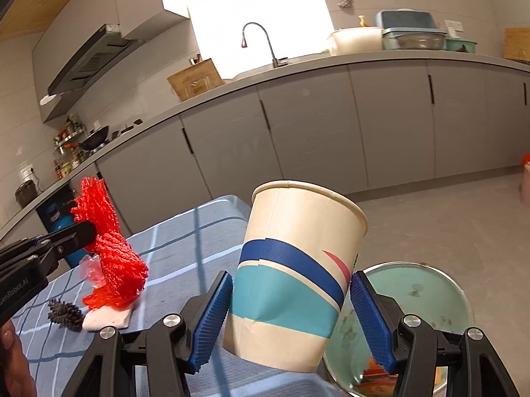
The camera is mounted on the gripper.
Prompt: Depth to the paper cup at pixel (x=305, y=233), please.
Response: Estimated at 10.3 cm.

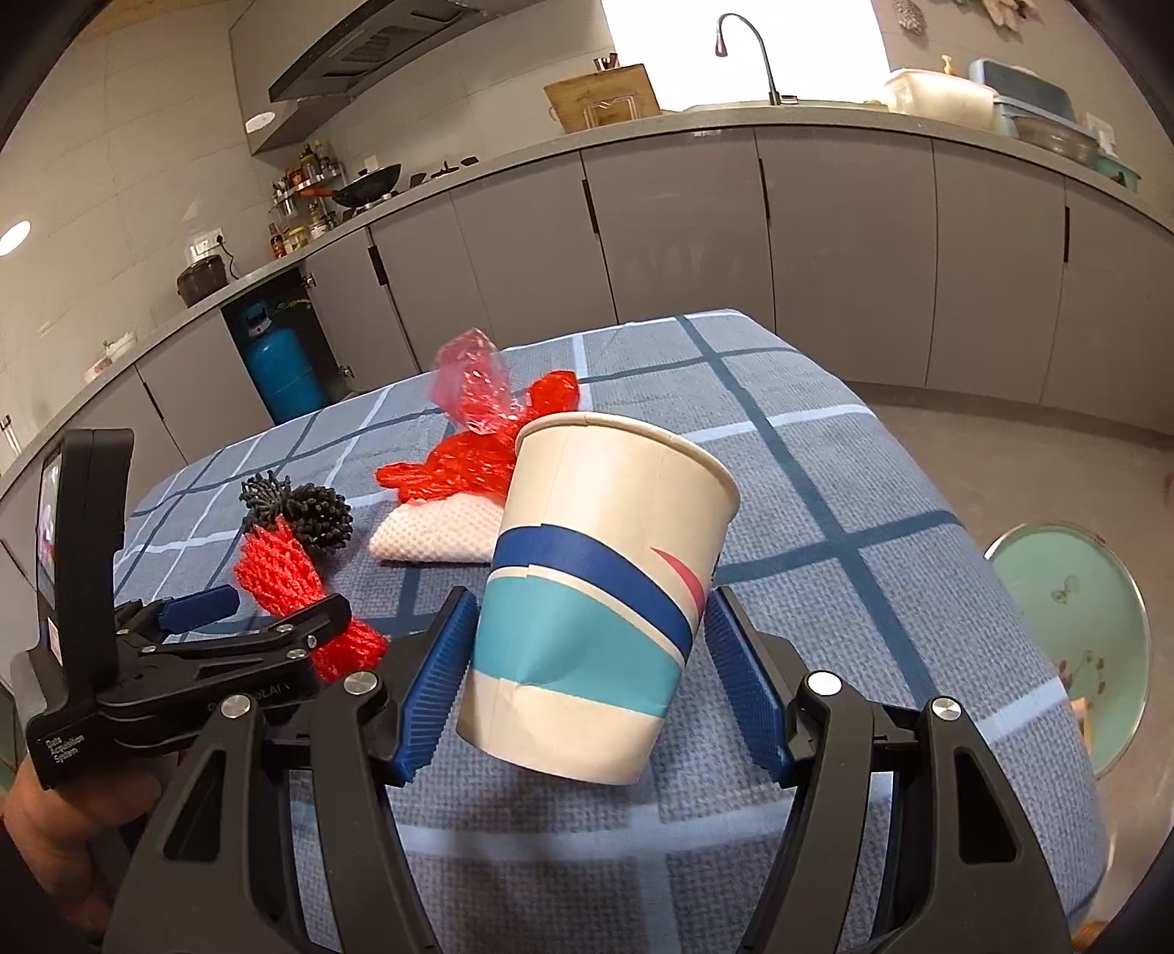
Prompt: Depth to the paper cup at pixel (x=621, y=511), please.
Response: Estimated at 10.3 cm.

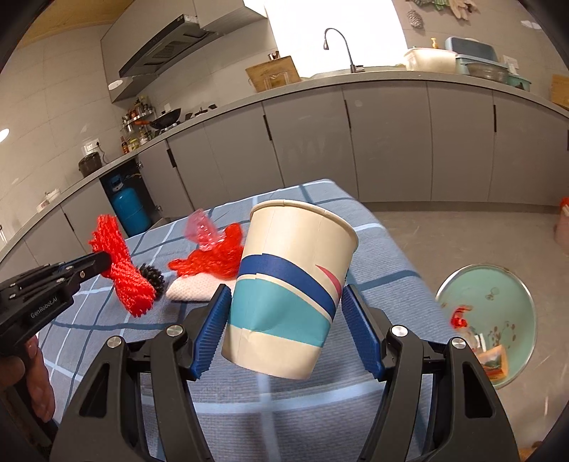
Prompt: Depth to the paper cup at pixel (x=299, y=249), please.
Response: Estimated at 10.3 cm.

